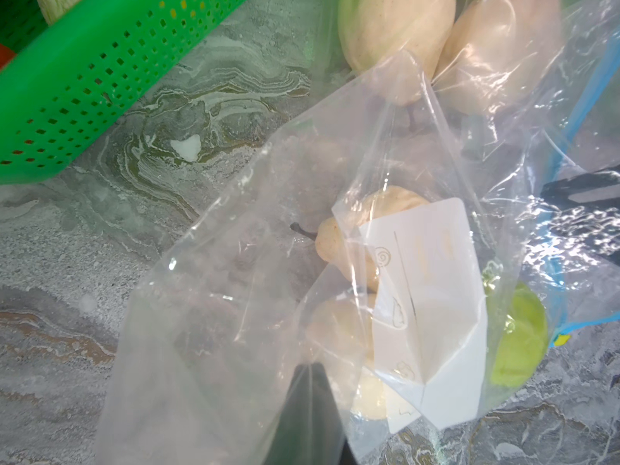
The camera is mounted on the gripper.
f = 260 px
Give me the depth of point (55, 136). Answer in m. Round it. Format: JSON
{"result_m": 0.14}
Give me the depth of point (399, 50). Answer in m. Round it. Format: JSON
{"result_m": 0.15}
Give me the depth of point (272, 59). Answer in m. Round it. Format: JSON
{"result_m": 0.20}
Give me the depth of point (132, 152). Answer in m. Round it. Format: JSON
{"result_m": 0.19}
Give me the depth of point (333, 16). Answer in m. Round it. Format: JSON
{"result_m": 0.20}
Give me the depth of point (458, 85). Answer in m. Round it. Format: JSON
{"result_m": 0.17}
